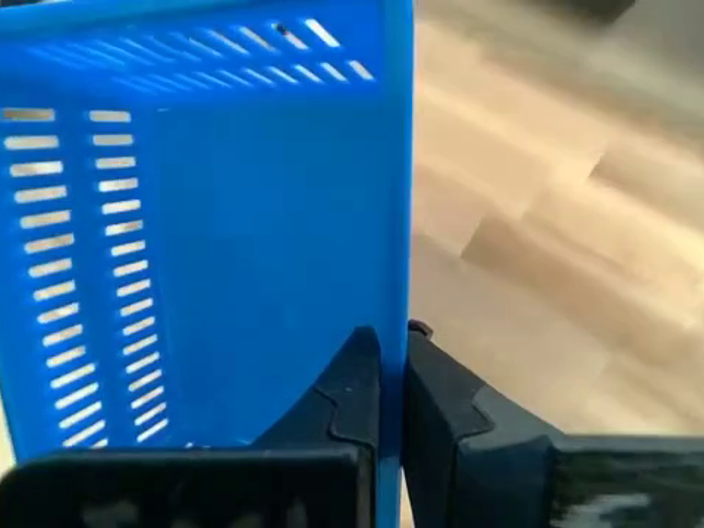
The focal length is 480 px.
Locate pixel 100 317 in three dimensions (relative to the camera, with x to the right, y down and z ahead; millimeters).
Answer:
(-83, 18, 154)

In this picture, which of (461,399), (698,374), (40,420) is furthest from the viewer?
(698,374)

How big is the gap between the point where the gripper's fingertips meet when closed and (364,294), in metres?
0.047

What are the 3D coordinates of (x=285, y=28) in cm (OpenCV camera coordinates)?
(-1.5, -5.2, 10.4)

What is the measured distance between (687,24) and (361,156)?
0.331 meters

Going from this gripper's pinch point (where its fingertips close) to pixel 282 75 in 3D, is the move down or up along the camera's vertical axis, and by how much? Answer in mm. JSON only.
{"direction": "up", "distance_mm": 71}

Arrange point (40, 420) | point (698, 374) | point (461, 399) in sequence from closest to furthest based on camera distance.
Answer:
point (461, 399) < point (40, 420) < point (698, 374)

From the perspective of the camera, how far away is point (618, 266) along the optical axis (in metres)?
0.325

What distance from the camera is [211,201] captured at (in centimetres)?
15.9

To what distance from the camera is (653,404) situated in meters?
0.310

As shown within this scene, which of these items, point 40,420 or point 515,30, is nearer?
point 40,420

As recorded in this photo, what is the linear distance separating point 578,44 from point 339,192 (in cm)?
29.6

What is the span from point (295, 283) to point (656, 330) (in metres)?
0.271

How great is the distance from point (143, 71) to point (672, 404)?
34.9 cm

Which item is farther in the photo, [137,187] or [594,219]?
[594,219]

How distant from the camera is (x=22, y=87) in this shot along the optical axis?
12.5 centimetres

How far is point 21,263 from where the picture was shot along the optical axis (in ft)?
0.426

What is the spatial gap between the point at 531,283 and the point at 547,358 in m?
0.052

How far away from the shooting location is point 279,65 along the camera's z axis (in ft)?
0.408

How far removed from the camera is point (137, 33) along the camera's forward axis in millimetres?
103

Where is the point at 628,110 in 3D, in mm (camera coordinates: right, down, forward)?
(194, -108, 337)

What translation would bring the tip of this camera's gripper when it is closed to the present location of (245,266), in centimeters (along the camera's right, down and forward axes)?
(-4.4, -1.8, 5.2)

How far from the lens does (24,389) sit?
13.3 cm

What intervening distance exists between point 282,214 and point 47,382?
87 millimetres

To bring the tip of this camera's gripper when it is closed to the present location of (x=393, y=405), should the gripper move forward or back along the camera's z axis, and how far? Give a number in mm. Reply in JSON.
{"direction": "back", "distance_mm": 21}

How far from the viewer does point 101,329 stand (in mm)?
155
